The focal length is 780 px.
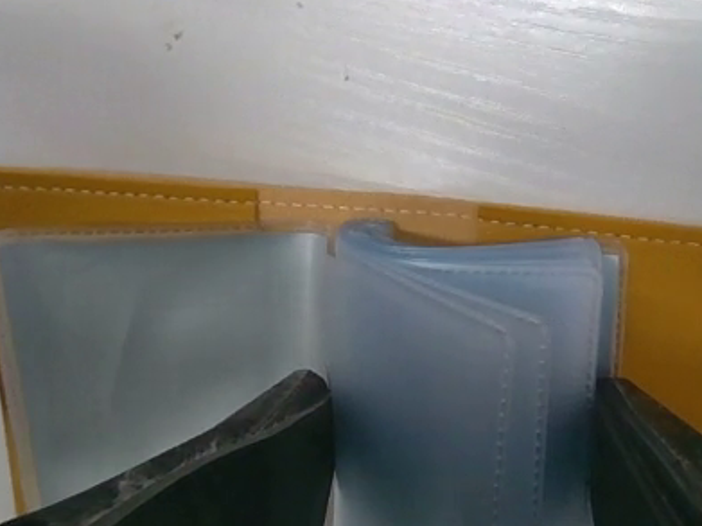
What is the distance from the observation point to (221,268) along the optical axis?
165 mm

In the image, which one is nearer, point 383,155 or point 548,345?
point 548,345

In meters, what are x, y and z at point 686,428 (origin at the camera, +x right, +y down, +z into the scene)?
(0.048, 0.024, 0.105)

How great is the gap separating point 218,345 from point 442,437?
0.186 ft

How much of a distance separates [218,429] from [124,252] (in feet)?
0.223

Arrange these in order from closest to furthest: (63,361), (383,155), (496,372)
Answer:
(496,372)
(383,155)
(63,361)

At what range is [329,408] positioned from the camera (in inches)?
5.70

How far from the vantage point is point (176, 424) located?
0.571ft

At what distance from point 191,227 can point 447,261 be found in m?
0.062

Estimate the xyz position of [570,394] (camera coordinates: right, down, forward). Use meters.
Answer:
(0.039, 0.023, 0.132)

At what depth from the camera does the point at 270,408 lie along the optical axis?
0.122m

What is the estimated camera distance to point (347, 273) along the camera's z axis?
5.73 inches

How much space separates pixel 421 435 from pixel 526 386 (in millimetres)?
21

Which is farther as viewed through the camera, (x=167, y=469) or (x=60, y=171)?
(x=60, y=171)

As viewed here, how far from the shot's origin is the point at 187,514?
0.271ft

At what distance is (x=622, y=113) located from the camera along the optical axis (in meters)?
0.136

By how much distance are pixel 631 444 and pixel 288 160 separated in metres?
0.089

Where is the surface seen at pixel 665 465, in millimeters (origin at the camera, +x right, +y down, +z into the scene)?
(39, 26, 92)

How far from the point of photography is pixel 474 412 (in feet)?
0.429

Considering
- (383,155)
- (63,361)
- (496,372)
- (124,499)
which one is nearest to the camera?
(124,499)

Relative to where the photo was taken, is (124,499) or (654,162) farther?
(654,162)

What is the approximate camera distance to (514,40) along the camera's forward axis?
5.50 inches

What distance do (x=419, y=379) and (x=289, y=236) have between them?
44mm
